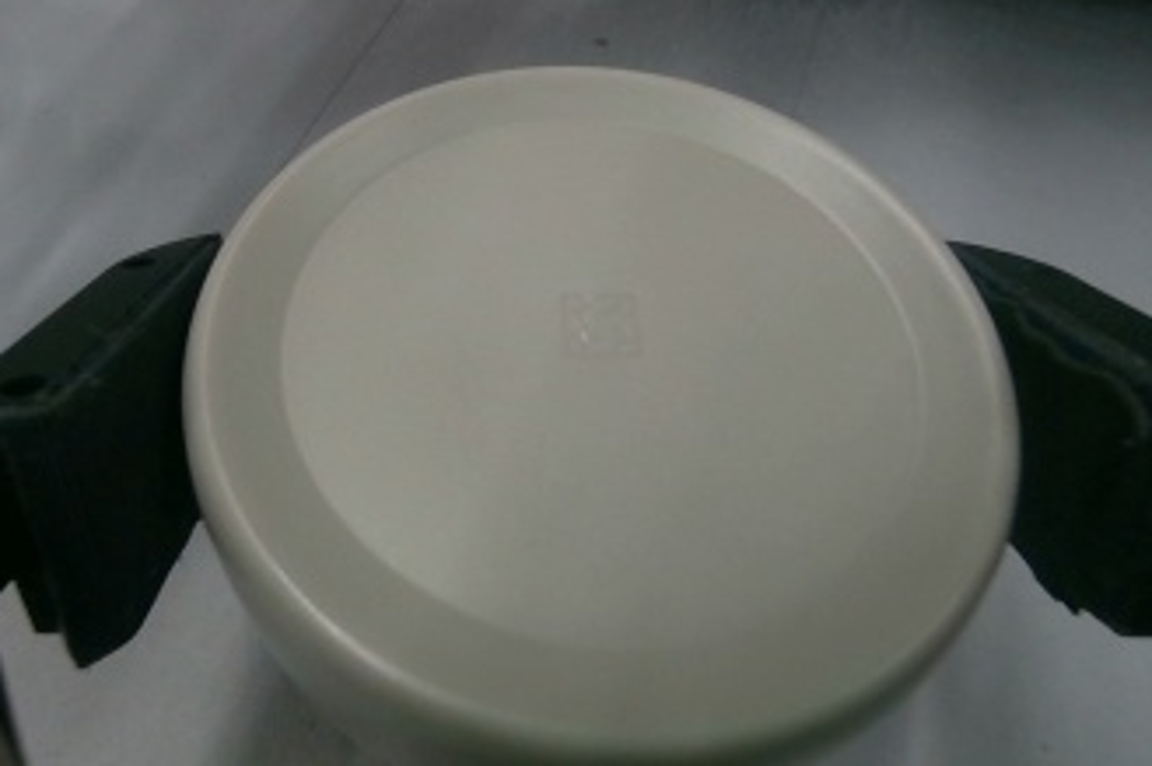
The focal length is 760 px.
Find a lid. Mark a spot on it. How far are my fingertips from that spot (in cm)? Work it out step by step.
Where the fingertips would meet: pixel (562, 313), depth ≈ 10.8 cm
Lid: pixel (600, 400), depth ≈ 7.3 cm
Forward = object depth − fingertip depth = 7.3 − 10.8 = -3.5 cm
Right of the fingertips ≈ 0.2 cm
Down from the fingertips ≈ 1.0 cm
Distance = √(forward² + right² + down²) = √((-3.5)² + 0.2² + 1.0²) = 3.6 cm
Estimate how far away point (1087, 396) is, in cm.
7.1
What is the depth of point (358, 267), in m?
0.08
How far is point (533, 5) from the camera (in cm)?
17.6
